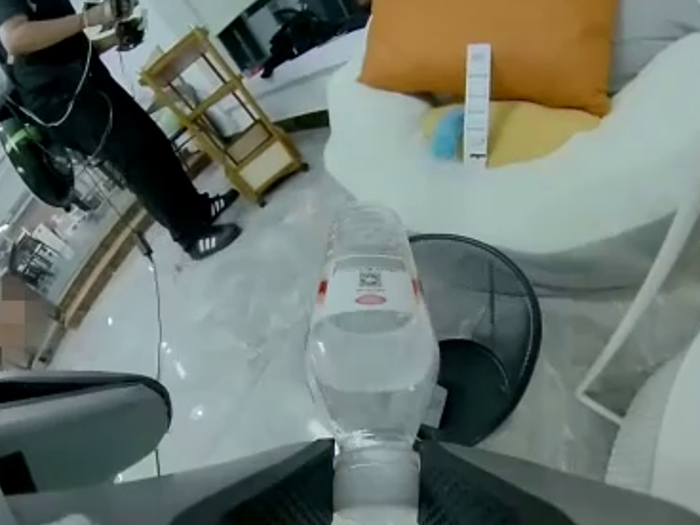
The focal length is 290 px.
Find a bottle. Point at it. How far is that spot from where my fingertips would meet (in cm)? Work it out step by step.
Where the fingertips would meet: pixel (364, 439), depth ~ 10.7 cm
Bottle: pixel (371, 350), depth ~ 11.8 cm
Forward = object depth - fingertip depth = 11.8 - 10.7 = 1.1 cm
Right of the fingertips ~ 0.3 cm
Down from the fingertips ~ -3.3 cm
Total distance = sqrt(forward**2 + right**2 + down**2) = sqrt(1.1**2 + 0.3**2 + (-3.3)**2) = 3.5 cm
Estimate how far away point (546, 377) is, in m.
0.427
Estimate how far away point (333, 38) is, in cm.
97.9
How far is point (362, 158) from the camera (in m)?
0.568
